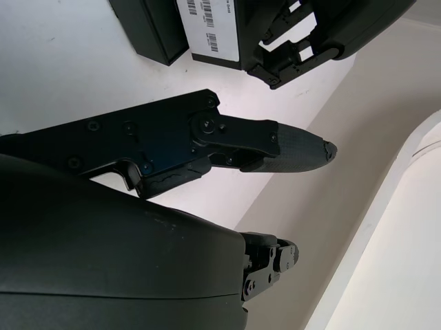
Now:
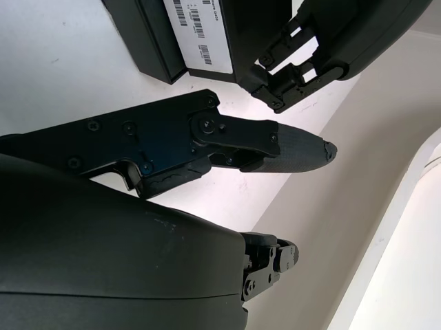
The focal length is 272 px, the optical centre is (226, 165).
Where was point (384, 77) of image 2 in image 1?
[377, 66]
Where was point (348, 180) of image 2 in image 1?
[338, 168]
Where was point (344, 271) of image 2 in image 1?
[332, 256]
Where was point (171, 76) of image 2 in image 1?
[168, 57]
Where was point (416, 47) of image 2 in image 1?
[409, 37]
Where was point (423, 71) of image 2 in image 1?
[414, 62]
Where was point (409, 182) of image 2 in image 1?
[397, 171]
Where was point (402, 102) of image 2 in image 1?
[393, 92]
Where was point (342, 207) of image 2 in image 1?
[331, 195]
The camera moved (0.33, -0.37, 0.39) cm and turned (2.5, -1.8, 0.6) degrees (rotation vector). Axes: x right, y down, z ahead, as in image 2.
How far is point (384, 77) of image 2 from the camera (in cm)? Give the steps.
Match in image 1: (377, 66)
Lens distortion: small
Corrected for the turn = (377, 66) rotated by (-2.5, 1.8, -0.6) degrees = (385, 76)
Disparity in x = 385 - 384 = 1 px, too small to triangulate
Estimated depth ≈ 87.0 cm
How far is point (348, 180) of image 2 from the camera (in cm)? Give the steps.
Match in image 1: (338, 168)
Lens distortion: small
Corrected for the turn = (338, 168) rotated by (-2.5, 1.8, -0.6) degrees = (348, 179)
Disparity in y = 179 - 180 = -1 px, too small to triangulate
Estimated depth ≈ 77.0 cm
